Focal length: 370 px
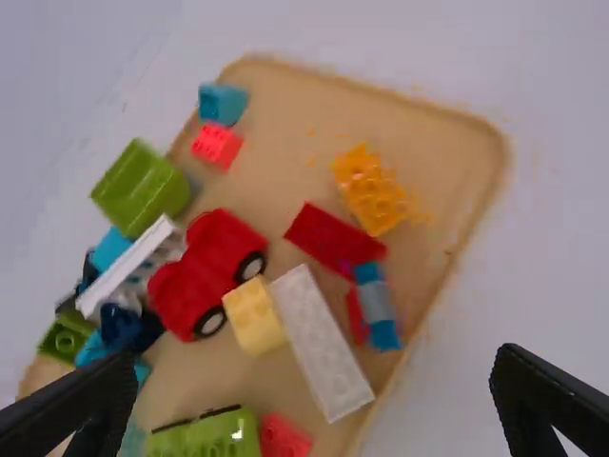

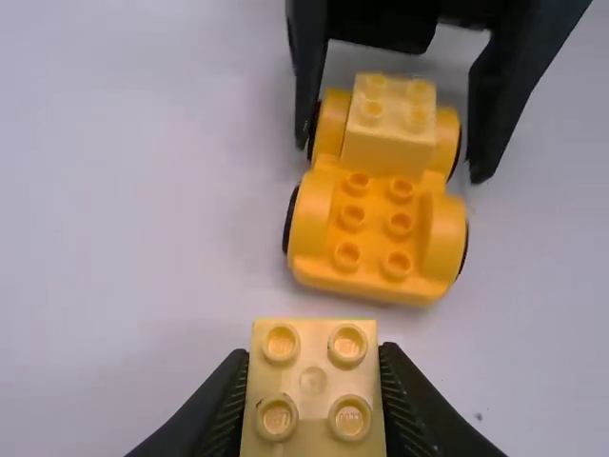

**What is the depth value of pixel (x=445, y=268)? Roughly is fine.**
About 12 cm

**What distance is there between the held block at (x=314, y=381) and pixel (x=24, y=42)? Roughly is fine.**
About 25 cm

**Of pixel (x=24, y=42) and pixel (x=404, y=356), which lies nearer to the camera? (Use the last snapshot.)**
Pixel (x=404, y=356)

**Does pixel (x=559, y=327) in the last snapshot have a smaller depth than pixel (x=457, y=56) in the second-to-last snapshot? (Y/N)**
Y

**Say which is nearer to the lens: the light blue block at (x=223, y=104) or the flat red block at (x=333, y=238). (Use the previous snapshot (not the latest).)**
The flat red block

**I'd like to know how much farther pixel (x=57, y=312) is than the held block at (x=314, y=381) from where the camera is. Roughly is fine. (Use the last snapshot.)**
About 4 cm

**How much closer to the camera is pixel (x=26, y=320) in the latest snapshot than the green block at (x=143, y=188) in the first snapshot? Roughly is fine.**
18 cm

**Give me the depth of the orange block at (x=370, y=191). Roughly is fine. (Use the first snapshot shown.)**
About 25 cm

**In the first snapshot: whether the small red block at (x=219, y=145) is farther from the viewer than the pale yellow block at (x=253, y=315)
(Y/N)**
Y

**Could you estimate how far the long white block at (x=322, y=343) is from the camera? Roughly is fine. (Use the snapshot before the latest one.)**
About 23 cm

